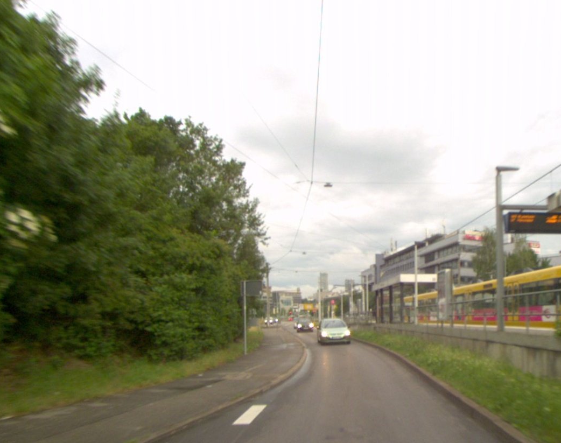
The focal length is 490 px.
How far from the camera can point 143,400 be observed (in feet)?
31.3

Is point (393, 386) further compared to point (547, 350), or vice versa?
point (393, 386)

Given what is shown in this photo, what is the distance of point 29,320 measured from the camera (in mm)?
11198

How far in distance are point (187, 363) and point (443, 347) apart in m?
7.80

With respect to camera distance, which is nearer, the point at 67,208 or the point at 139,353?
the point at 67,208

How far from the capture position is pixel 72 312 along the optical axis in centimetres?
1145

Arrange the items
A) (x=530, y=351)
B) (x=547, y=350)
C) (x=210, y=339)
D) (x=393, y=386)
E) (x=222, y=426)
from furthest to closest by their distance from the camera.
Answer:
(x=210, y=339), (x=393, y=386), (x=530, y=351), (x=547, y=350), (x=222, y=426)

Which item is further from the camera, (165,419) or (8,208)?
(8,208)

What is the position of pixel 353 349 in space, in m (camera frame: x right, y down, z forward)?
(3.69, 6.28, 23.46)

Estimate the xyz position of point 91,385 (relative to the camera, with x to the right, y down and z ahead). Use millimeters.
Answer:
(-3816, 3423, 10431)

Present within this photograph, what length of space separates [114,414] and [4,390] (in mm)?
2203

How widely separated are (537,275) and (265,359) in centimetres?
1337

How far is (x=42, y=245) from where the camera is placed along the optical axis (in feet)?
26.4

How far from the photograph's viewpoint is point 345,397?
9.52 m

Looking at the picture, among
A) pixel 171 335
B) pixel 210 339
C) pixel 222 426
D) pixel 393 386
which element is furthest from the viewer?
pixel 210 339

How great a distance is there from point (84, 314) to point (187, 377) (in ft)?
9.55

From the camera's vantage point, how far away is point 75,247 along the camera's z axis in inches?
474

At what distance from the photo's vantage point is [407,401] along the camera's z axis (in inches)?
342

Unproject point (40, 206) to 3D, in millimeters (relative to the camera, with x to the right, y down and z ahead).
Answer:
(-4249, -145, 10040)

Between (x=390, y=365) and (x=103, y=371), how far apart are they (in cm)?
819

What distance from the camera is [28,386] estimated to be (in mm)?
9338

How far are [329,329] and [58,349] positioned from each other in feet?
60.4

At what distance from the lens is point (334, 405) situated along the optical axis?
8.88m
